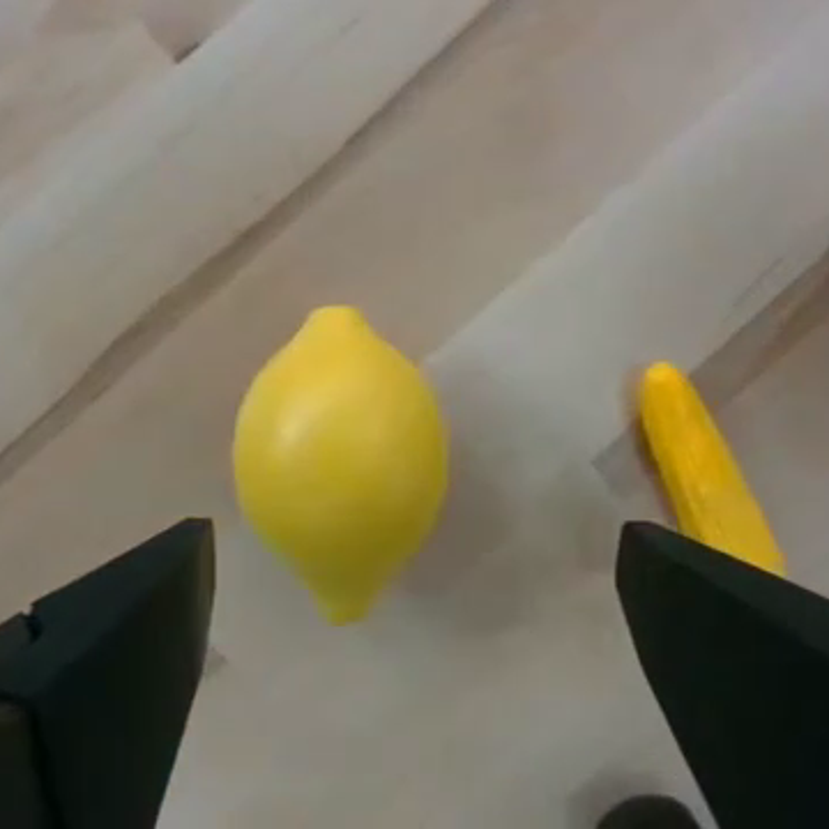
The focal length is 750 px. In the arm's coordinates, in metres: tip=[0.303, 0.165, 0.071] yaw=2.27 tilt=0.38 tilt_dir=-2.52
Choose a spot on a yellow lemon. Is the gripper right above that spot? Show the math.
Yellow lemon: at (341, 434)
Spot straight below the gripper: (401, 528)
Offset right in the image ≈ -0.011 m
Offset up in the image ≈ 0.017 m
Image right, in the arm's axes = (cos(yaw), sin(yaw)) = (cos(2.27), sin(2.27)) = (-0.644, 0.765)
Image up, in the arm's axes = (-sin(yaw), cos(yaw)) = (-0.765, -0.644)
Move = offset right * image right + offset up * image up = -0.011 * (-0.644, 0.765) + 0.017 * (-0.765, -0.644) = (-0.006, -0.019) m
Goal = tip + move = (0.303, 0.165) + (-0.006, -0.019) = (0.297, 0.146) m
Distance to move = sqrt((-0.006)^2 + (-0.019)^2) = 0.01992 m
Lined up (within 0.02 m)? 0.01992 < 0.02, so yes
